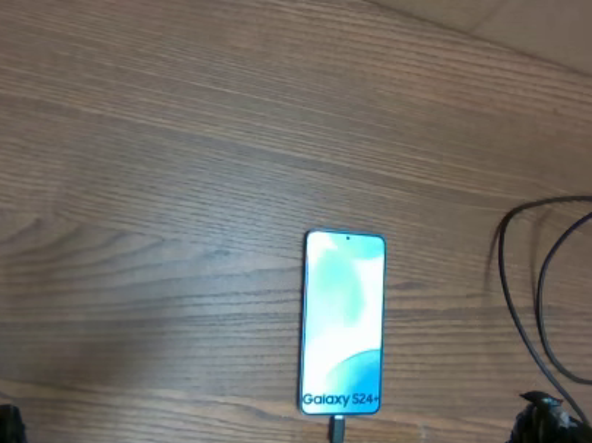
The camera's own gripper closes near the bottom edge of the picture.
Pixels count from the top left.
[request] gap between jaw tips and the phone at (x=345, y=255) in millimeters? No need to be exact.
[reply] 332
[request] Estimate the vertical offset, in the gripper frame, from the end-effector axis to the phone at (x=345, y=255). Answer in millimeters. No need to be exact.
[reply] 103 down
